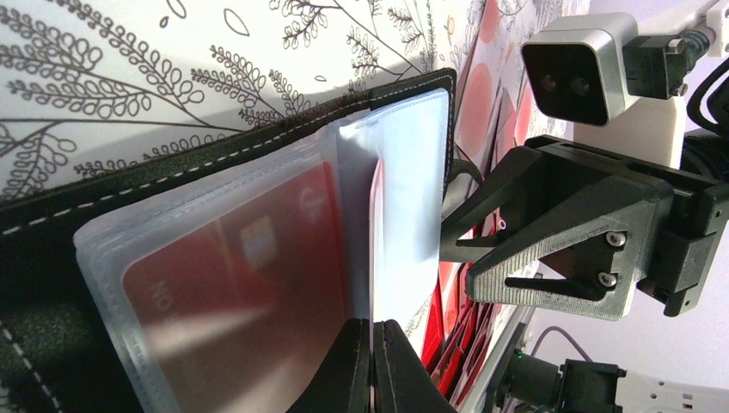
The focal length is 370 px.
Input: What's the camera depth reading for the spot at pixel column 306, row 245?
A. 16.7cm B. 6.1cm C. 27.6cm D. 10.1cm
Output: D
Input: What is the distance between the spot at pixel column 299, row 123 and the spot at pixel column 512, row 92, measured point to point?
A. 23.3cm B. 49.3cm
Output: A
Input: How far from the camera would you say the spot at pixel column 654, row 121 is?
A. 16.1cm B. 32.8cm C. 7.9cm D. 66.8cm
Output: A
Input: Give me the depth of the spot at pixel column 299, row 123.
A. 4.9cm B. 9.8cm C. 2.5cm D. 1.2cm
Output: B
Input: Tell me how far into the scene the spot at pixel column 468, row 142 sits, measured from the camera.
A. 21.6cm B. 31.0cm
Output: A
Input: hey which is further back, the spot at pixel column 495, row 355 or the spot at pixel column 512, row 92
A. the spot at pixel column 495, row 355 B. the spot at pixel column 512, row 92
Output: A
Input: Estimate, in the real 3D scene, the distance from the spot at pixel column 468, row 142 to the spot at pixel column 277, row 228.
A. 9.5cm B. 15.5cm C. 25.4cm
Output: B
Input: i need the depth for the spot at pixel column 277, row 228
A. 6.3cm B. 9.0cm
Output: B
